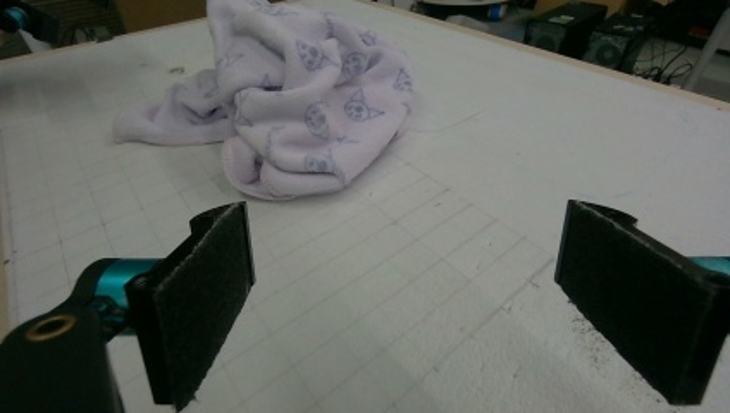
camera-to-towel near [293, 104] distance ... 8.9 inches.
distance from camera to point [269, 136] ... 9.0 inches.
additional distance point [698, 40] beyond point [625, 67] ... 23.0 inches.
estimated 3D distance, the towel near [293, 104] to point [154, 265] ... 6.8 inches.
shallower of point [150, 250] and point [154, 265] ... Point [154, 265].
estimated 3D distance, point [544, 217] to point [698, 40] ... 110.8 inches.
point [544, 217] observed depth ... 8.9 inches.
